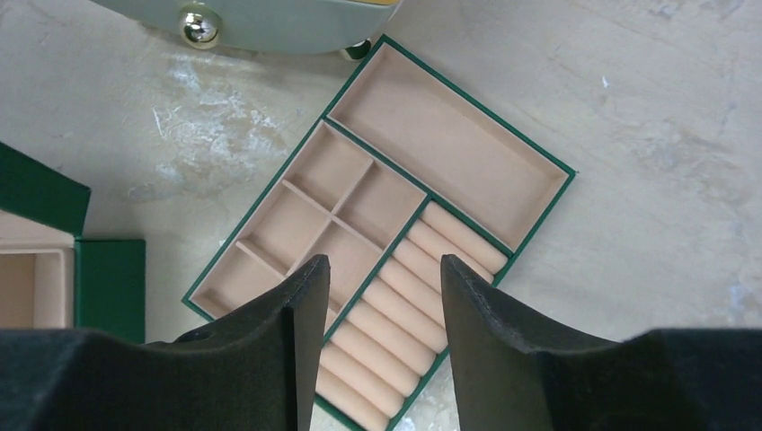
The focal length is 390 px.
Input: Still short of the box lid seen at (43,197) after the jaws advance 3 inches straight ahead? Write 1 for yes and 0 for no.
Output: 0
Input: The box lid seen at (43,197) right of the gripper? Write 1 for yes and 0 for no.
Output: 0
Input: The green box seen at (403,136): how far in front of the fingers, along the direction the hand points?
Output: 5.2 inches
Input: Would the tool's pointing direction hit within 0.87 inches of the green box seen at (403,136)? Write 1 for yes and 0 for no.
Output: 0
